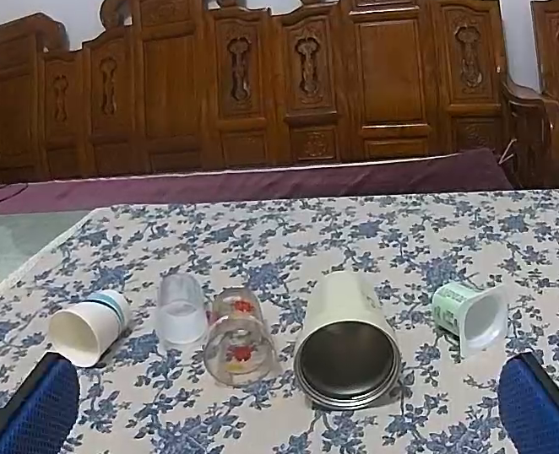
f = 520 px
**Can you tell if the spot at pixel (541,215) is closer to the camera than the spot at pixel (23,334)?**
No

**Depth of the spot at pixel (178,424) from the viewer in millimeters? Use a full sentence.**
The spot at pixel (178,424) appears at a camera distance of 441 millimeters.

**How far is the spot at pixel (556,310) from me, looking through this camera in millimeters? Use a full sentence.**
Judging by eye, the spot at pixel (556,310) is 515 millimeters from the camera.

